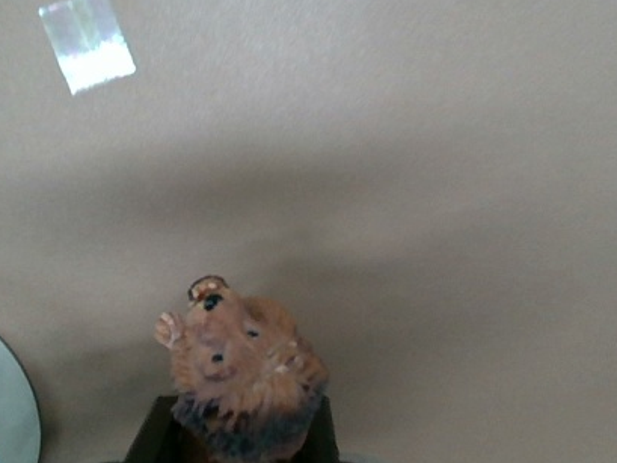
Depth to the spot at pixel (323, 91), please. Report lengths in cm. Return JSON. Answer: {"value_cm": 20.4}
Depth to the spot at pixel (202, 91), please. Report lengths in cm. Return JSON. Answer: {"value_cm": 20.0}
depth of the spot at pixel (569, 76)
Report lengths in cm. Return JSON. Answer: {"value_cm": 21.4}
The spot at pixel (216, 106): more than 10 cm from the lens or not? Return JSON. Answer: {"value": true}
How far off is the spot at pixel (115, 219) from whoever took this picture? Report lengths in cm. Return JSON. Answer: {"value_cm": 20.6}
